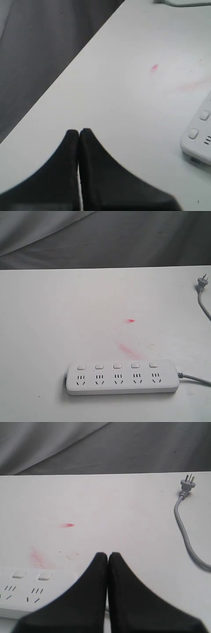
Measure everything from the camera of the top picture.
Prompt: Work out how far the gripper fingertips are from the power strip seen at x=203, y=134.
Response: 34.6 cm away.

